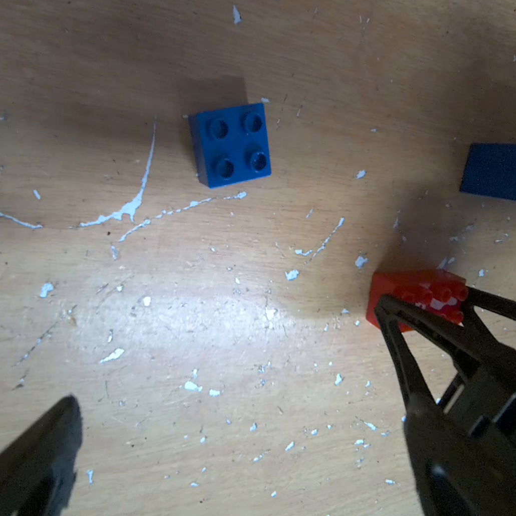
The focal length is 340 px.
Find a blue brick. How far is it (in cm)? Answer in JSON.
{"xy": [229, 132], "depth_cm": 14.9}
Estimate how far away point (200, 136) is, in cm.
14.9
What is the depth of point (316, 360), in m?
0.226
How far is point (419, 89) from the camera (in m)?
0.208
